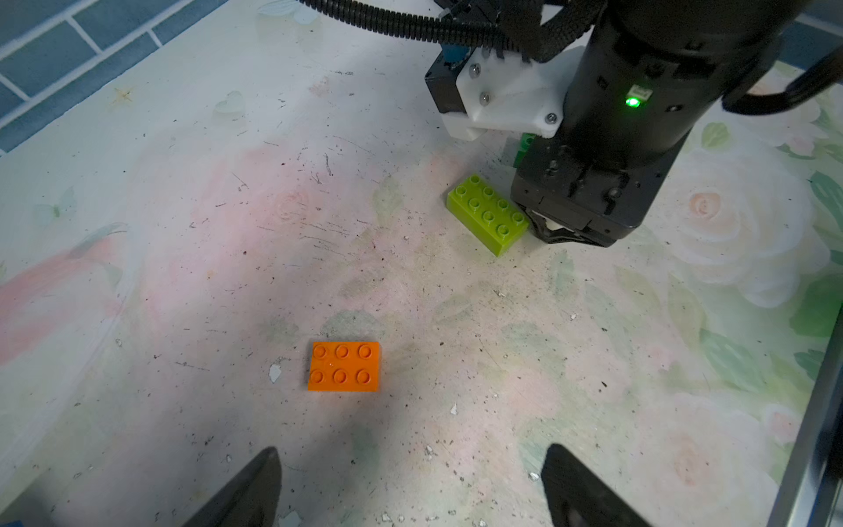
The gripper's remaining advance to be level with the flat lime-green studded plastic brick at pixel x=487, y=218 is 17cm.
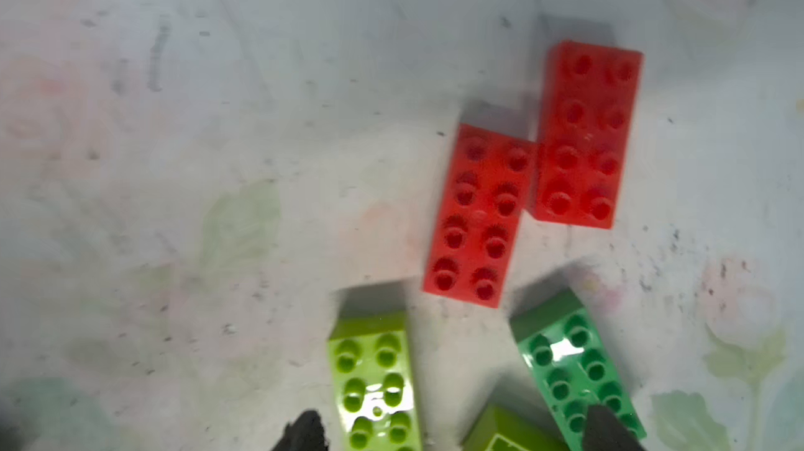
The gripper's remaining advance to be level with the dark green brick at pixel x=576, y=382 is 6cm.
